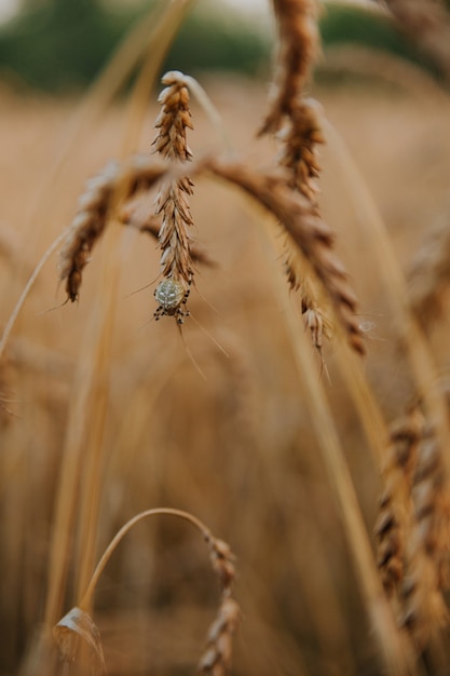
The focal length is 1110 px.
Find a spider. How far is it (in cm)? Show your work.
Pixel: (172, 299)
Endpoints: (169, 279), (177, 323)
Size in pixels = √((177 - 169)² + (323 - 279)²) = 45 px
Actual size ≈ 1.6 cm
Distance = focal length · actual size / size in pixels = 1110 · 1.6 / 45 = 39.5 cm
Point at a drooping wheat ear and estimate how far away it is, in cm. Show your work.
Pixel: (175, 198)
Endpoints: (175, 70), (179, 321)
Size in pixels = √((179 - 175)² + (321 - 70)²) = 251 px
Actual size ≈ 8.6 cm
Distance = focal length · actual size / size in pixels = 1110 · 8.6 / 251 = 38.0 cm
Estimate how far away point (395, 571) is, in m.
0.441
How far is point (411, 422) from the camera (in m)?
0.451
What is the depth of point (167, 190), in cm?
37.7
